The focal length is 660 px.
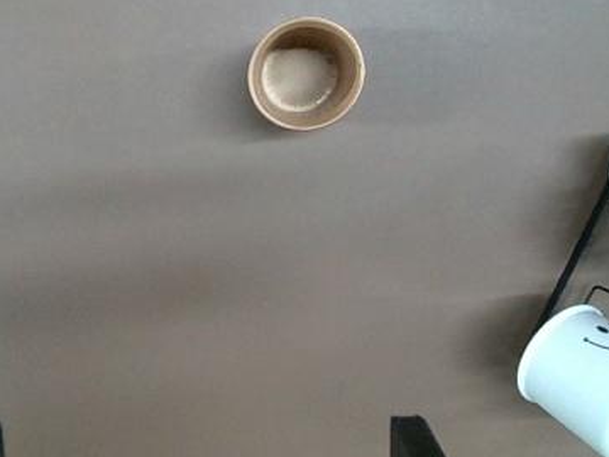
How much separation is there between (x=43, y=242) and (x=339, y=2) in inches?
13.83

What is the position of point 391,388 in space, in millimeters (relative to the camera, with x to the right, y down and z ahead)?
(82, 153, 649)

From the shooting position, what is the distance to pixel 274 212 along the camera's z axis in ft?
1.98

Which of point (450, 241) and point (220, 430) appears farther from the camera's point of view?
point (220, 430)

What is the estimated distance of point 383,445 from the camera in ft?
2.18

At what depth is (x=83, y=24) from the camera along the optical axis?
0.56 metres

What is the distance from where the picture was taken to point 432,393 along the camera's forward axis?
65.1 cm

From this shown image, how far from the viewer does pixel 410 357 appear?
2.107ft

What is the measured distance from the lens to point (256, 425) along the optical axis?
0.66 metres

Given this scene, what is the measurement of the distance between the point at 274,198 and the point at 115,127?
15.9 centimetres

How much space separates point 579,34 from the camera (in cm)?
57.5

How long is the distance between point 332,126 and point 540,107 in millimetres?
183

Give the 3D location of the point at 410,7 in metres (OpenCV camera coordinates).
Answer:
(0.091, -0.191, 0.565)

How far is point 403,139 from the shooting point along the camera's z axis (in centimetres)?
59.2

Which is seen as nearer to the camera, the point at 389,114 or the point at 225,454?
the point at 389,114

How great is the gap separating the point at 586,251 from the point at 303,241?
0.26 m

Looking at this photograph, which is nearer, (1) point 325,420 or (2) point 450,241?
(2) point 450,241

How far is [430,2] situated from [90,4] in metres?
0.30

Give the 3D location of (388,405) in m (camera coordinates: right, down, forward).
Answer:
(0.079, 0.170, 0.653)

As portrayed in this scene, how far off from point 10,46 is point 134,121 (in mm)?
130

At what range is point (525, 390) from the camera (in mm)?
559
